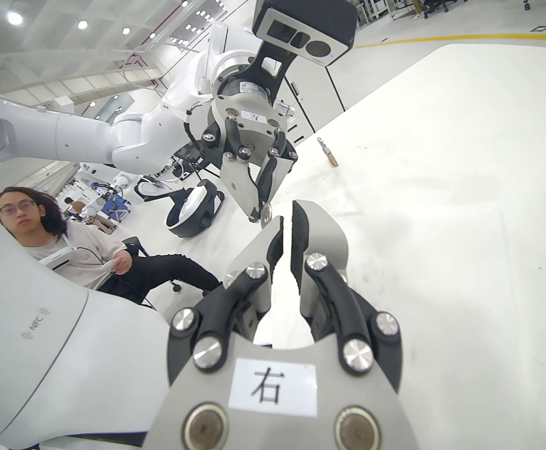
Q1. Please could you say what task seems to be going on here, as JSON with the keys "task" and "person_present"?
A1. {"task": "robot arms with grippers working over a white table", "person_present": true}

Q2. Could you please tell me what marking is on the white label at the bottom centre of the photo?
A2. The label has the black character 右 on it.

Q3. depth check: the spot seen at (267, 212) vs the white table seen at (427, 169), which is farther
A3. The white table.

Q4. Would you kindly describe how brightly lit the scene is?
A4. Brightly lit, with overhead ceiling lights

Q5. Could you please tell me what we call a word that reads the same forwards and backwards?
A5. A palindrome

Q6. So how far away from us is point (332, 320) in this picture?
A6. 7.0 centimeters.

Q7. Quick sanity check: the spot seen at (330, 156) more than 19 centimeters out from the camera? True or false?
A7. True.

